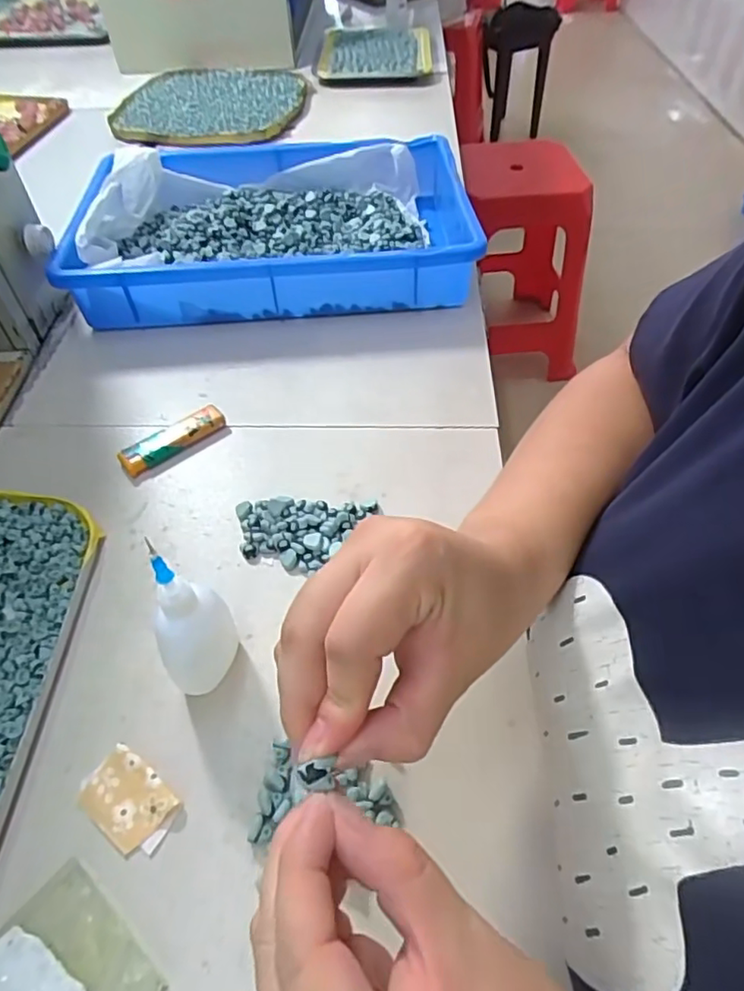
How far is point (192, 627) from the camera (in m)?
0.273
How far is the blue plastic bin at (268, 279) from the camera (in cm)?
57.2
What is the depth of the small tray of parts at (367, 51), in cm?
96.5
